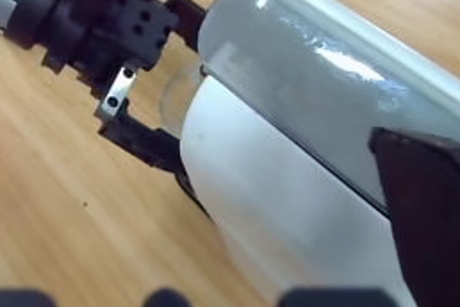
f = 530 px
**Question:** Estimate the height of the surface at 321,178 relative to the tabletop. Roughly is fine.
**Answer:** 21 cm.

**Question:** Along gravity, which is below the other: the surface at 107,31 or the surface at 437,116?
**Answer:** The surface at 107,31.

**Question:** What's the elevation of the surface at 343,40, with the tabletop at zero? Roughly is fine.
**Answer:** 22 cm.

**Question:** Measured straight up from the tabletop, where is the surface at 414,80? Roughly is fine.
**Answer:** 22 cm.

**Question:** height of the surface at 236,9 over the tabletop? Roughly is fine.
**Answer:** 22 cm.

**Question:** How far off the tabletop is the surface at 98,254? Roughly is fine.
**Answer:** 0 cm.

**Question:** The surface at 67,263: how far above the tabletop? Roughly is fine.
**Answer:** 0 cm.

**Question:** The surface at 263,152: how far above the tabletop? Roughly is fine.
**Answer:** 21 cm.

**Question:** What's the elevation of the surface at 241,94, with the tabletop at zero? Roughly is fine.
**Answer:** 21 cm.

